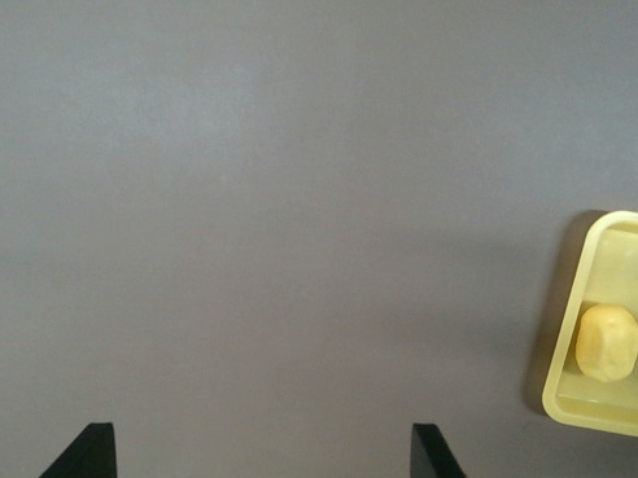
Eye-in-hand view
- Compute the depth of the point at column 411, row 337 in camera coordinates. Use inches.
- 24.4 inches.
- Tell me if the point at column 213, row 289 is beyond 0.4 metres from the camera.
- Yes.
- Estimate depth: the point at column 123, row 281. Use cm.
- 62.0 centimetres.
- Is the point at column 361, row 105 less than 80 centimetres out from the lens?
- Yes.
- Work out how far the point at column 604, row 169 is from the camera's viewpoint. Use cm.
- 58.7 centimetres.
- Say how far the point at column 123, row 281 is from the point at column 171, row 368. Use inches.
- 5.0 inches.
